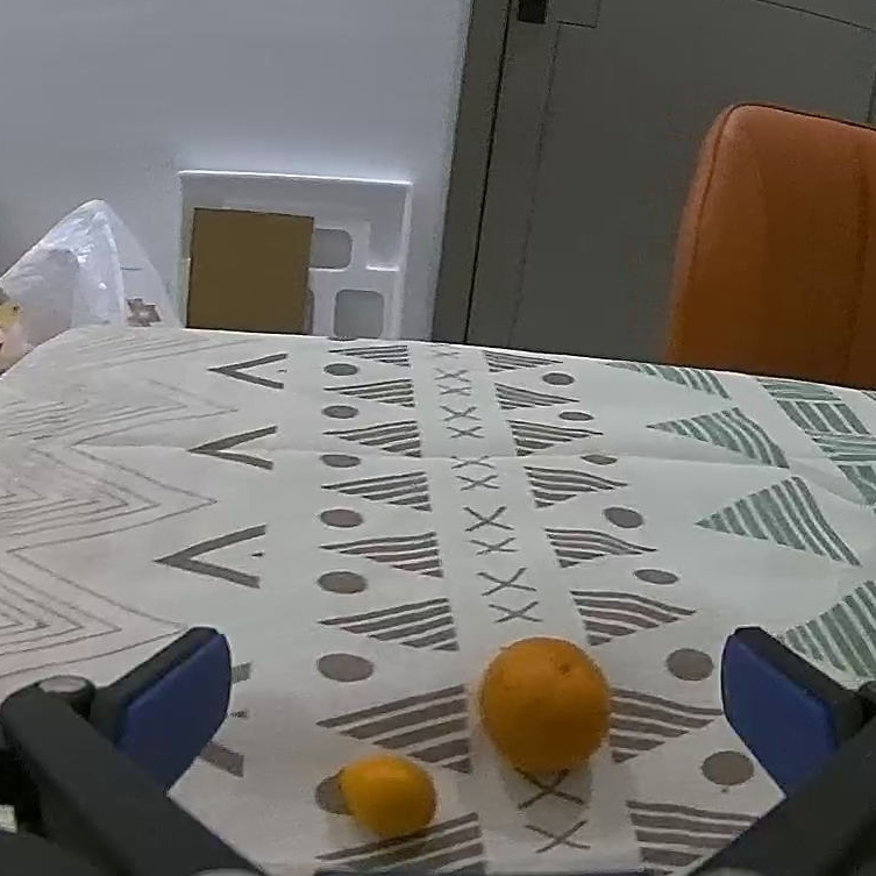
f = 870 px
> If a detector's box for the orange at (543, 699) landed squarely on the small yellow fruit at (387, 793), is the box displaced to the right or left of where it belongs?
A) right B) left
B
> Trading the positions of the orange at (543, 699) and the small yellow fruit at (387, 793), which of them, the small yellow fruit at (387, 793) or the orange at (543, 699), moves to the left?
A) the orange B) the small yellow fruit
A
